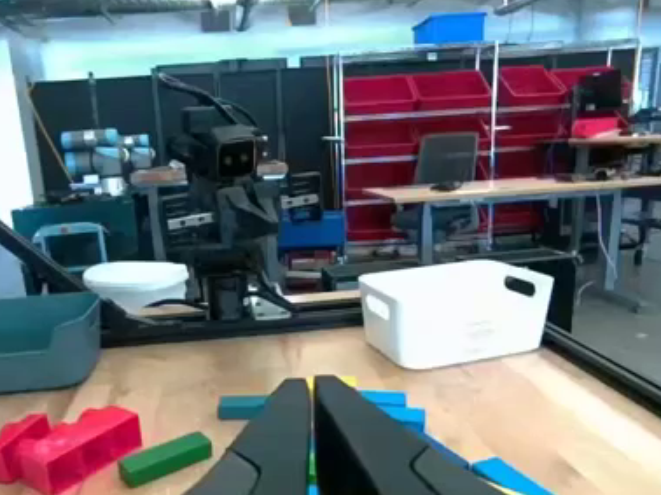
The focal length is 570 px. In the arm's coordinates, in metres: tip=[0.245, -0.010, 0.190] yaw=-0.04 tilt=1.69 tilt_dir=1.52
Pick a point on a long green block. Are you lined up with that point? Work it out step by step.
Long green block: at (151, 464)
Going straight down, the gripper lands: below the picture
Gap right in the picture ~ -0.110 m
Gap up in the picture ~ 0.301 m
Picture right, in the arm's axes = (cos(yaw), sin(yaw)) = (cos(-0.04), sin(-0.04)) = (0.999, -0.040)
Picture up, in the arm's axes = (-sin(yaw), cos(yaw)) = (0.040, 0.999)
Move = gap right * picture right + gap up * picture up = -0.110 * (0.999, -0.040) + 0.301 * (0.040, 0.999) = (-0.098, 0.305) m
Goal = tip + move = (0.245, -0.010) + (-0.098, 0.305) = (0.147, 0.295) m
Distance to move = sqrt((-0.098)**2 + 0.305**2) = 0.320 m
Lined up (within 0.02 m)? 0.320 >= 0.02, so no
